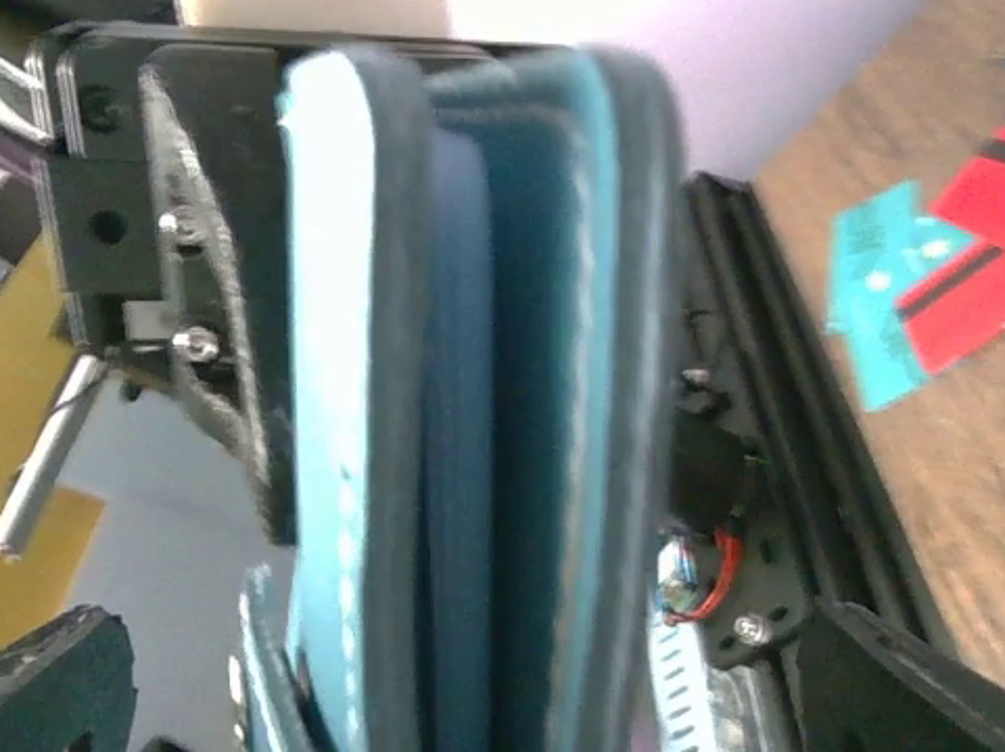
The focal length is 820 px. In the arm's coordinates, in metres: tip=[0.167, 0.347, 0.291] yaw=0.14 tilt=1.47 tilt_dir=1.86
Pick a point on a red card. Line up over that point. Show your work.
Red card: pixel (987, 287)
Spot straight below the gripper: right of the image
Error right in the image: about 0.043 m (measured in the arm's xy plane; from this camera angle, the point appears left of the landing spot)
Error up in the image: about 0.272 m
Image right, in the arm's axes = (cos(yaw), sin(yaw)) = (cos(0.14), sin(0.14)) = (0.990, 0.140)
Image up, in the arm's axes = (-sin(yaw), cos(yaw)) = (-0.140, 0.990)
Move = error right * image right + error up * image up = 0.043 * (0.990, 0.140) + 0.272 * (-0.140, 0.990) = (0.004, 0.275) m
New position = tip + move = (0.167, 0.347) + (0.004, 0.275) = (0.171, 0.622) m
Distance to move = sqrt(0.004^2 + 0.275^2) = 0.275 m
Already lined up (within 0.02 m)? 0.275 >= 0.02, so no
